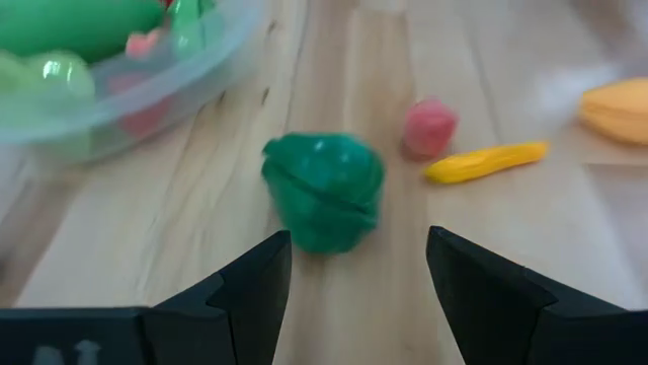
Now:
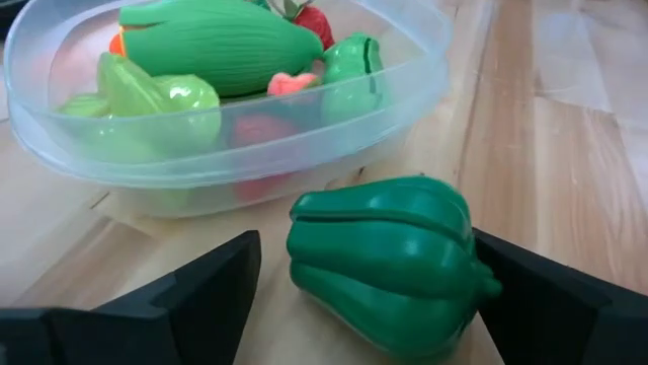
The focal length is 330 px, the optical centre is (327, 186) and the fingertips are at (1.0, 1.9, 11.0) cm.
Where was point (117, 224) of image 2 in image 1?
[41, 183]
